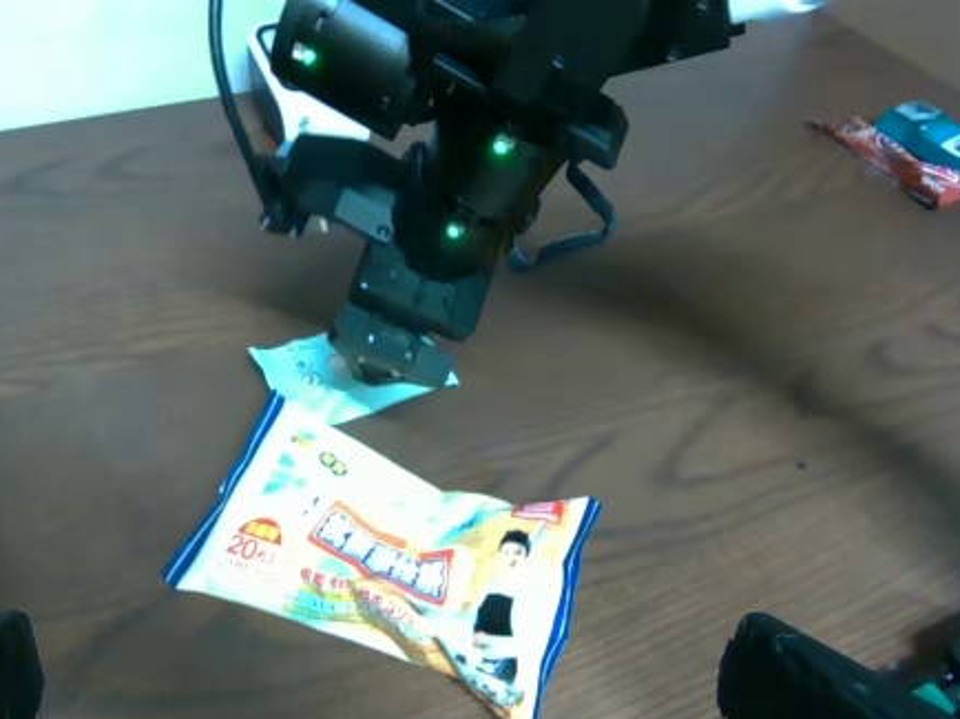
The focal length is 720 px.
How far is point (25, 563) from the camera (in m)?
0.42
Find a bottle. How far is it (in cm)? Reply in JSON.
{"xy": [936, 140], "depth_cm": 75.8}
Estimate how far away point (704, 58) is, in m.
0.88
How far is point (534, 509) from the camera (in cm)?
44.2
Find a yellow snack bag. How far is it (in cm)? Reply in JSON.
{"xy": [421, 571], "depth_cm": 41.4}
